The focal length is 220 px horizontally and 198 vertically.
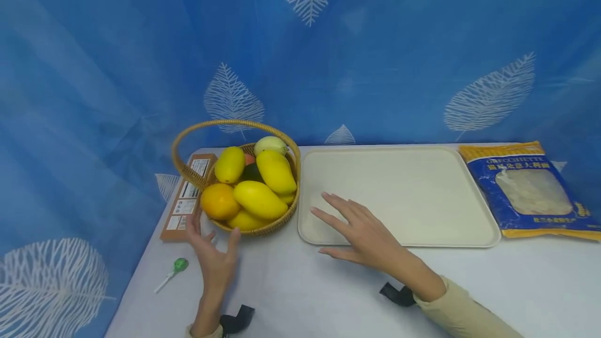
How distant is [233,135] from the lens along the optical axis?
67.3cm

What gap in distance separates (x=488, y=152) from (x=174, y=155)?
0.726 m

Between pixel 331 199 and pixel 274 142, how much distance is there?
21.6cm

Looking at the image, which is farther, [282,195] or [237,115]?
[237,115]

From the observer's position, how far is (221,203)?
447 millimetres

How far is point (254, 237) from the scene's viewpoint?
20.00 inches

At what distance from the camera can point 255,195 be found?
444 millimetres

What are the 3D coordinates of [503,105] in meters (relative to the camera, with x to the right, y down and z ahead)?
(0.495, -0.172, 0.531)

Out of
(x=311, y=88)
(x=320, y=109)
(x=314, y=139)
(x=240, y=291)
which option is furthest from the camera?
(x=314, y=139)

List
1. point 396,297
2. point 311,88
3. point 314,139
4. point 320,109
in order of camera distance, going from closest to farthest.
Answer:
point 396,297 < point 311,88 < point 320,109 < point 314,139

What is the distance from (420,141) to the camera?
67.1 cm

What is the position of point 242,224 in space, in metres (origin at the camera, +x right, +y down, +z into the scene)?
(-0.120, 0.132, 0.469)

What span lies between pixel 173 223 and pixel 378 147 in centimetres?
58.8

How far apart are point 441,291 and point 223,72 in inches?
24.09

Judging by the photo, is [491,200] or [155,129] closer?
[491,200]

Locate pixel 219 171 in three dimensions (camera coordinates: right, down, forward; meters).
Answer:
(-0.175, 0.004, 0.489)

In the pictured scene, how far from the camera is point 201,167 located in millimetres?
620

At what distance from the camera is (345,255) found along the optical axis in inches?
14.57

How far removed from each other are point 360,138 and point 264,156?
343 mm

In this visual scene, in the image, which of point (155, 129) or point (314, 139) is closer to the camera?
point (155, 129)

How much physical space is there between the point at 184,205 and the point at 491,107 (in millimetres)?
802

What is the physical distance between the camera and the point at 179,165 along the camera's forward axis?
435 millimetres

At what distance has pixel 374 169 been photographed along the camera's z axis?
1.864ft
